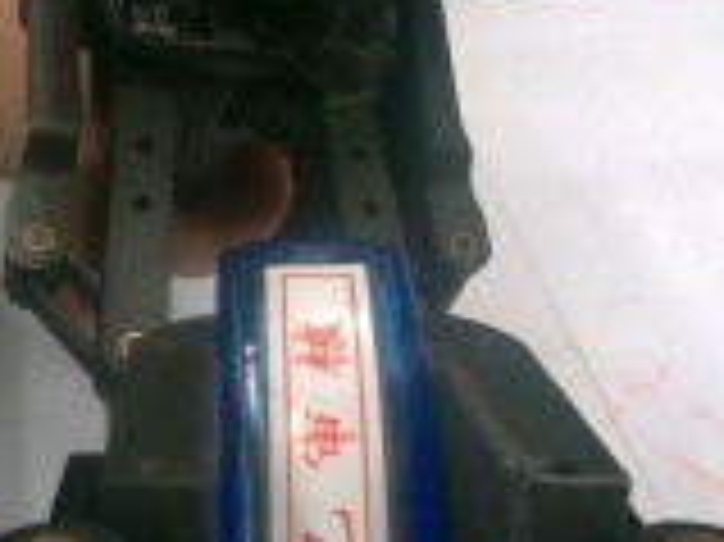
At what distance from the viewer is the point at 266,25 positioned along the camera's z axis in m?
0.169

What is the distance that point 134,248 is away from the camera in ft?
0.500

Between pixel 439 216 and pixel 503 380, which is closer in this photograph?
pixel 503 380

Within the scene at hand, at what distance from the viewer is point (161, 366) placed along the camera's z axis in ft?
0.305

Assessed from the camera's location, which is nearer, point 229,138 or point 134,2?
point 134,2

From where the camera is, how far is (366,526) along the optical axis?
0.281 ft

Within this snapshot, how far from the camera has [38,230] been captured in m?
0.149

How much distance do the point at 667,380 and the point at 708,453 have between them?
30 mm

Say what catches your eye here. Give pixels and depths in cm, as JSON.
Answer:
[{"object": "stamp", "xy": [325, 485], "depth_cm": 8.7}]

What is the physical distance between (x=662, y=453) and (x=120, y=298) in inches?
8.57

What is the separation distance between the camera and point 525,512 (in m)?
0.075

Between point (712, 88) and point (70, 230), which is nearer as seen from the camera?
point (70, 230)

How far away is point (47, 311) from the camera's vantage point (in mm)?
152

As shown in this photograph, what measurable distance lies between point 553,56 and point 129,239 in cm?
37.1

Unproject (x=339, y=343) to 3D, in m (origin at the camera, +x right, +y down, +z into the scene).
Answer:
(-0.002, 0.007, 0.092)

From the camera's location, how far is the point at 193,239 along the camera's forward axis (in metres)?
0.195

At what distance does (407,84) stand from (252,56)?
1.13 inches

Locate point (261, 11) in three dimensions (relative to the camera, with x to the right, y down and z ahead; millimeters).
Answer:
(-17, -44, 170)
